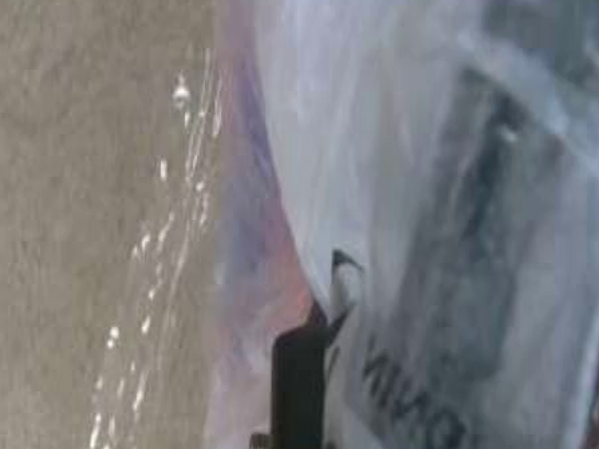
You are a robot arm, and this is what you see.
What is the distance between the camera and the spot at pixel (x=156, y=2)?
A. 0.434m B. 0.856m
A
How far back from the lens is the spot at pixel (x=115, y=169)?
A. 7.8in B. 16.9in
B
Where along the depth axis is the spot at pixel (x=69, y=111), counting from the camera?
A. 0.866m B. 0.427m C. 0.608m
B
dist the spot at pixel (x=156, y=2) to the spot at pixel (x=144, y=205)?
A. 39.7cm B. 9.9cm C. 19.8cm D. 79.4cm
B
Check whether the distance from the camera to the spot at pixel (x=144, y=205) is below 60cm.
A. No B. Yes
B
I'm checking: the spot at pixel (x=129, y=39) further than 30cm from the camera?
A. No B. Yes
B
